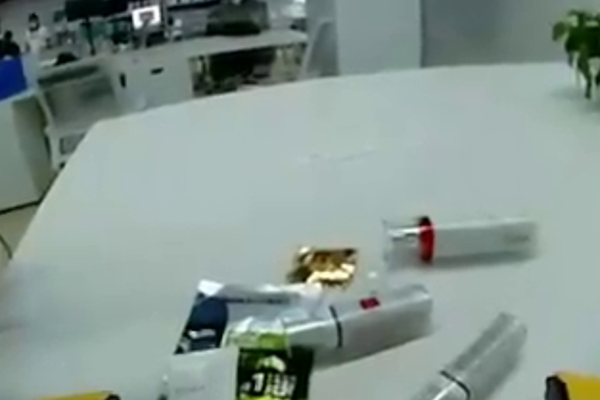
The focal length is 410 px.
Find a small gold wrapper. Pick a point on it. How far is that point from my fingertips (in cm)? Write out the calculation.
Where the fingertips would meet: at (315, 355), depth ~ 12.4 cm
Small gold wrapper: at (328, 266), depth ~ 40.8 cm
Ahead = object depth - fingertip depth = 40.8 - 12.4 = 28.4 cm
Right of the fingertips ~ 0.8 cm
Down from the fingertips ~ 1.9 cm
Distance = sqrt(ahead**2 + right**2 + down**2) = sqrt(28.4**2 + 0.8**2 + 1.9**2) = 28.5 cm
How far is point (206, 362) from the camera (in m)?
0.290
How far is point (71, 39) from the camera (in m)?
4.337
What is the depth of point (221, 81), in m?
3.334
